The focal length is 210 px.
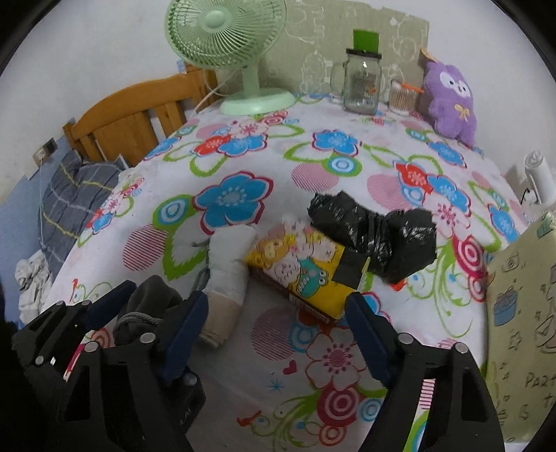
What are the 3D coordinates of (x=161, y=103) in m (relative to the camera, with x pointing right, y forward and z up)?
(-0.363, 0.508, 0.428)

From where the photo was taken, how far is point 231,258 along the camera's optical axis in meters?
0.147

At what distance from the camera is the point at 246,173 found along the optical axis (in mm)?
242

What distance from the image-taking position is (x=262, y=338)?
13.1cm

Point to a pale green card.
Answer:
[521, 313]

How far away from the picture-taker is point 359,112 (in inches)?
13.89

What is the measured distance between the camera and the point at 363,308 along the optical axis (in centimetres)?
9.2

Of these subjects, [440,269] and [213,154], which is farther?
[213,154]

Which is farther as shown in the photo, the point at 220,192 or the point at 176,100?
the point at 176,100

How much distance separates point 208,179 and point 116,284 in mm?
158

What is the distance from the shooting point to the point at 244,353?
4.92 inches

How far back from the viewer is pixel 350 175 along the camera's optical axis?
22.8 cm

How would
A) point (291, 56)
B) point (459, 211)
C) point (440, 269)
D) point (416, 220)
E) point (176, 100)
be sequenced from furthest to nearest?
point (176, 100) → point (291, 56) → point (459, 211) → point (440, 269) → point (416, 220)

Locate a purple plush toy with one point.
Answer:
(452, 104)

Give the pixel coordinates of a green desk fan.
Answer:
(226,45)

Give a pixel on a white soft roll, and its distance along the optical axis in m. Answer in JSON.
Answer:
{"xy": [228, 264], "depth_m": 0.145}

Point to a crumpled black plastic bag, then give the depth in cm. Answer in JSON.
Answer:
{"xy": [375, 233], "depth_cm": 14.2}

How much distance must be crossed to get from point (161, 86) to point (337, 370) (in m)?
0.752

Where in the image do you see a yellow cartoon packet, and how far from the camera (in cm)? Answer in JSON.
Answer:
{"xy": [302, 275], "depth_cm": 13.0}

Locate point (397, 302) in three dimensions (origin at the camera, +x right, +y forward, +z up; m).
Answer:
(0.090, 0.136, -0.047)

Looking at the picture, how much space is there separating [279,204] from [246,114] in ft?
0.916

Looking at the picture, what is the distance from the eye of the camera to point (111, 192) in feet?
1.943

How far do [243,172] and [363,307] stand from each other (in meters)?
0.206
